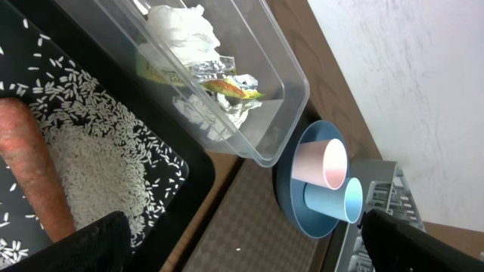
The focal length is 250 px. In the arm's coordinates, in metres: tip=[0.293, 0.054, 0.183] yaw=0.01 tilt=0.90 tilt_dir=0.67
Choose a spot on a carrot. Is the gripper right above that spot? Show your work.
Carrot: at (24, 150)
Where the gripper would land: (100, 177)
Offset right in the picture ~ -0.056 m
Offset up in the picture ~ 0.026 m
Picture right, in the arm's axes = (cos(yaw), sin(yaw)) = (cos(0.01), sin(0.01)) = (1.000, 0.010)
Picture up, in the arm's axes = (-sin(yaw), cos(yaw)) = (-0.010, 1.000)
Move = offset right * picture right + offset up * picture up = -0.056 * (1.000, 0.010) + 0.026 * (-0.010, 1.000) = (-0.056, 0.025) m
Target = tip + move = (0.293, 0.054) + (-0.056, 0.025) = (0.237, 0.079) m
Length of the move = sqrt((-0.056)**2 + 0.025**2) = 0.061 m
Lined up (within 0.02 m)? 0.061 >= 0.02, so no
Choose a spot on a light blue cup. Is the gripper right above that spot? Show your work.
Light blue cup: at (338, 203)
Where the gripper would land: (100, 177)
Offset right in the picture ~ 0.324 m
Offset up in the picture ~ -0.059 m
Picture right, in the arm's axes = (cos(yaw), sin(yaw)) = (cos(0.01), sin(0.01)) = (1.000, 0.010)
Picture up, in the arm's axes = (-sin(yaw), cos(yaw)) = (-0.010, 1.000)
Move = offset right * picture right + offset up * picture up = 0.324 * (1.000, 0.010) + (-0.059) * (-0.010, 1.000) = (0.325, -0.056) m
Target = tip + move = (0.293, 0.054) + (0.325, -0.056) = (0.618, -0.002) m
Length of the move = sqrt(0.325**2 + (-0.056)**2) = 0.330 m
Lined up (within 0.02 m)? 0.330 >= 0.02, so no
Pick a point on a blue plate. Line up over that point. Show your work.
Blue plate: at (316, 224)
Where the gripper would land: (100, 177)
Offset right in the picture ~ 0.345 m
Offset up in the picture ~ -0.107 m
Picture right, in the arm's axes = (cos(yaw), sin(yaw)) = (cos(0.01), sin(0.01)) = (1.000, 0.010)
Picture up, in the arm's axes = (-sin(yaw), cos(yaw)) = (-0.010, 1.000)
Move = offset right * picture right + offset up * picture up = 0.345 * (1.000, 0.010) + (-0.107) * (-0.010, 1.000) = (0.346, -0.104) m
Target = tip + move = (0.293, 0.054) + (0.346, -0.104) = (0.639, -0.050) m
Length of the move = sqrt(0.346**2 + (-0.104)**2) = 0.361 m
Lined up before the move (within 0.02 m)? 0.361 >= 0.02, so no
